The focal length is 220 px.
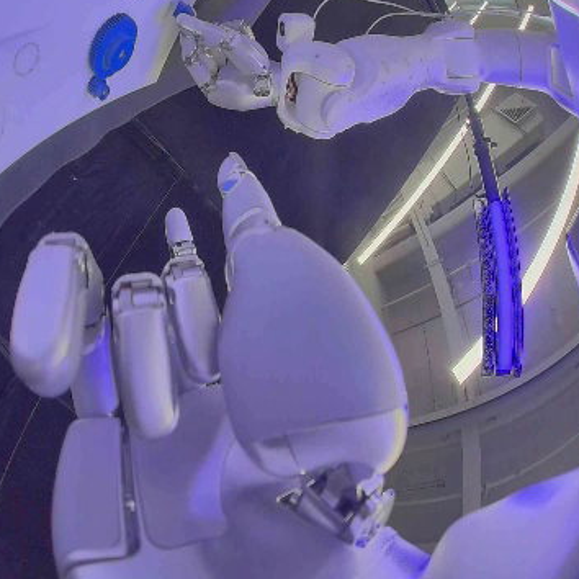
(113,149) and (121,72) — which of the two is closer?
(121,72)

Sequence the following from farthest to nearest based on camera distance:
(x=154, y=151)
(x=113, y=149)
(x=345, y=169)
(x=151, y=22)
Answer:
(x=345, y=169)
(x=154, y=151)
(x=113, y=149)
(x=151, y=22)

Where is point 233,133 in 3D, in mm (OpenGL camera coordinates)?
(-198, 468, -726)

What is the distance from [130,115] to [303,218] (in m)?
0.824

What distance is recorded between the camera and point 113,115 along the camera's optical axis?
21.4 centimetres

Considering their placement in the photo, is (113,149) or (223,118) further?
(223,118)

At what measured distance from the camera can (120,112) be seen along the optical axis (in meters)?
0.226

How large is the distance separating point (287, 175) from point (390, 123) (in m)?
0.490

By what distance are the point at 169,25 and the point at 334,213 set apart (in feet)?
3.033

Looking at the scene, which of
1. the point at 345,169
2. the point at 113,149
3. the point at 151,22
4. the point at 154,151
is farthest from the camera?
the point at 345,169

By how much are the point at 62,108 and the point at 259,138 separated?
72.8cm

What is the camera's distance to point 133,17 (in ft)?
0.381

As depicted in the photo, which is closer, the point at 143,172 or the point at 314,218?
the point at 143,172

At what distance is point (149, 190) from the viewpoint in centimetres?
68.5

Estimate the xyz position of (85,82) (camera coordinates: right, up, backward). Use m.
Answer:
(-0.204, 0.170, -0.121)

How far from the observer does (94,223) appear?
502 millimetres

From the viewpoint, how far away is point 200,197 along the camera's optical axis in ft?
2.774

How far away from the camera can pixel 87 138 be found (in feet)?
0.610

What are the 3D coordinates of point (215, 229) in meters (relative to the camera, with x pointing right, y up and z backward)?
(-0.312, 0.200, -0.884)

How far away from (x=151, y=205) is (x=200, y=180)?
221 mm

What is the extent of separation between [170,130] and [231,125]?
235 mm

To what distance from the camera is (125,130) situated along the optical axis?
0.542 meters

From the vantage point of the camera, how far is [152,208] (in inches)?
27.80
